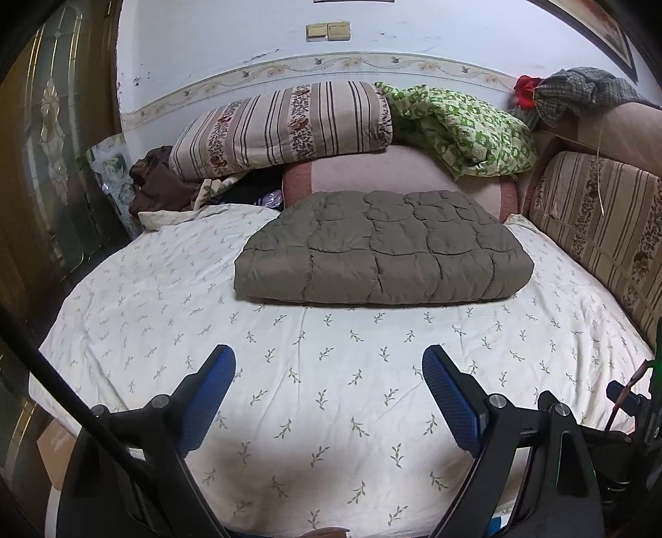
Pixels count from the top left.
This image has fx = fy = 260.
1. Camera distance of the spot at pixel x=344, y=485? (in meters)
0.179 m
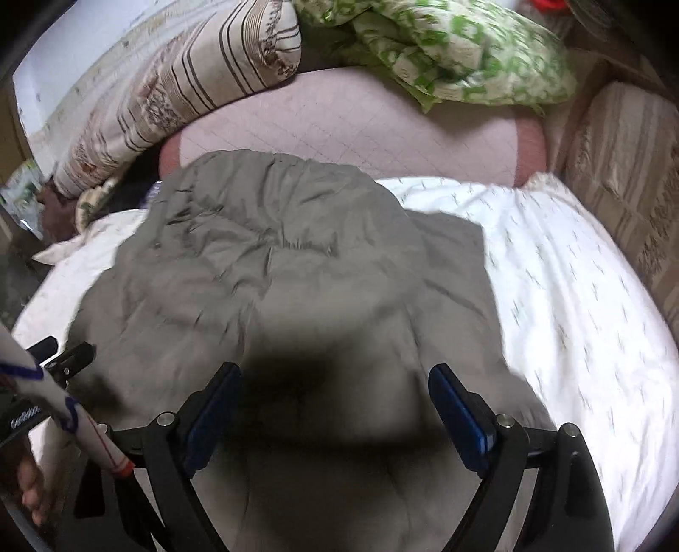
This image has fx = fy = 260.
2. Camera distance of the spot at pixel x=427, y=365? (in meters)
0.143 m
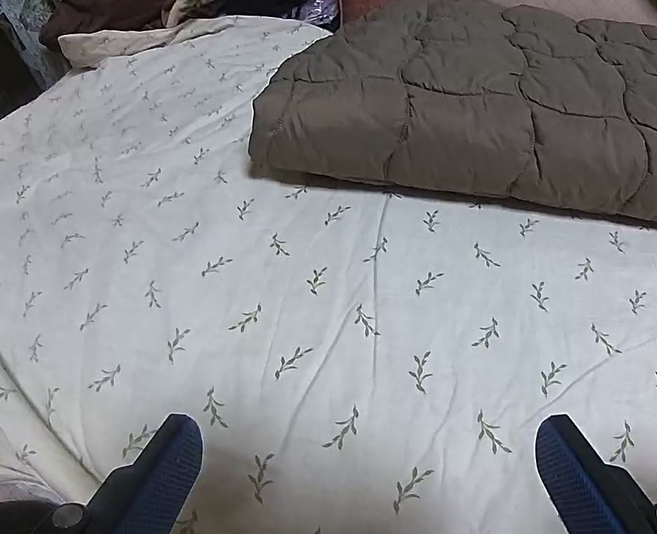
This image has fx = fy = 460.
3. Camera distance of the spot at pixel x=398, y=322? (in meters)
0.282 m
